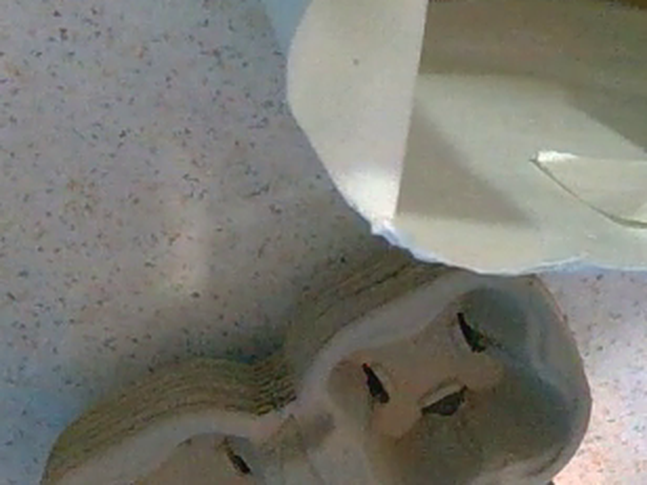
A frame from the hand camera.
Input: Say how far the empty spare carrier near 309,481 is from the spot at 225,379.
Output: 0.049 meters
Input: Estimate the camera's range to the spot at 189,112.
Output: 0.335 meters
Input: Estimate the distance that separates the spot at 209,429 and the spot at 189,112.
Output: 0.126 meters
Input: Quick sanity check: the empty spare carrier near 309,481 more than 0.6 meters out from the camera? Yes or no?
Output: no
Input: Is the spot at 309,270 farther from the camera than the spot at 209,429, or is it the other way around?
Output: the spot at 309,270
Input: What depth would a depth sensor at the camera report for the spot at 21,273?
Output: 0.349 meters
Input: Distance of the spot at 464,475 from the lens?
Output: 0.328 meters
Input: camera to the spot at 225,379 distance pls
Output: 0.316 meters
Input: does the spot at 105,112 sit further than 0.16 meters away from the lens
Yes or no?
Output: yes
